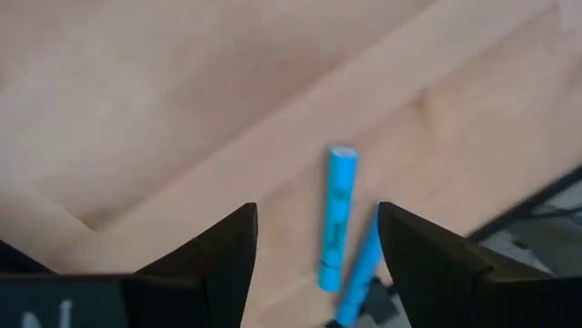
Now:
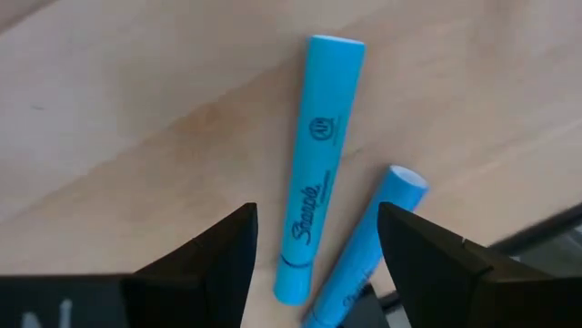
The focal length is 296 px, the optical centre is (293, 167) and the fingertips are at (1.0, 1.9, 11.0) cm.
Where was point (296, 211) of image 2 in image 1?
[331, 236]
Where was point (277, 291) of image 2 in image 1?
[321, 283]
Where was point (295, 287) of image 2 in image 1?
[332, 280]
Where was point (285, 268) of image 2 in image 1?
[325, 269]
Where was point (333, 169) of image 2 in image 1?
[347, 213]
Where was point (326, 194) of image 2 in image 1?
[344, 227]
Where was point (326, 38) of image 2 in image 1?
[337, 154]
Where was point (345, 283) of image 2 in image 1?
[361, 276]
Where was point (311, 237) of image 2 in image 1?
[339, 250]
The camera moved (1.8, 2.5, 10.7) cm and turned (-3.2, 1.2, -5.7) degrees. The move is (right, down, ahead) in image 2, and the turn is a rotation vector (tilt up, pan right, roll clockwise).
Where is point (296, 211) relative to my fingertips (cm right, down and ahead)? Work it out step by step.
Same point in image 1: (331, 236)
Lens distortion: small
Without the rotation = (331, 236) rotated by (3.2, -1.2, 5.7) degrees = (318, 222)
Shift in x = 318 − 296 = 22 px
Pixels from centre = 318 − 293 = 25 px
Depth = (focal length × move right − pixels from centre × move ahead) ÷ shift = (296 × 1.8 − 25 × 10.7) ÷ 22 = (532.8 − 267.5) ÷ 22 = 265.3 ÷ 22 = 12.1 cm
Right of the camera = (x − centre x) × depth ÷ focal length = (296 − 293) × 12.1 ÷ 296 = 0.1 cm
Down from the camera = (y − centre y) × depth ÷ focal length = (211 − 167) × 12.1 ÷ 296 = 1.8 cm
From the fingertips = (right, down, depth) − fingertips = (0.1, 1.8, 12.1) − (1.0, 1.9, 11.0) = (-0.9, -0.1, 1.1) cm
Between the fingers? maybe
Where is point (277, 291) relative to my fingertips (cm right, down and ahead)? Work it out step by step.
Same point in image 1: (321, 283)
Lens distortion: small
Without the rotation = (321, 283) rotated by (3.2, -1.2, 5.7) degrees = (304, 266)
Shift in x = 304 − 277 = 27 px
Pixels from centre = 304 − 293 = 11 px
Depth = (focal length × move right − pixels from centre × move ahead) ÷ shift = (296 × 1.8 − 11 × 10.7) ÷ 27 = (532.8 − 117.7) ÷ 27 = 415.1 ÷ 27 = 15.4 cm
Right of the camera = (x − centre x) × depth ÷ focal length = (277 − 293) × 15.4 ÷ 296 = -0.8 cm
Down from the camera = (y − centre y) × depth ÷ focal length = (291 − 167) × 15.4 ÷ 296 = 6.5 cm
From the fingertips = (right, down, depth) − fingertips = (-0.8, 6.5, 15.4) − (1.0, 1.9, 11.0) = (-1.8, 4.6, 4.4) cm
Between the fingers? no
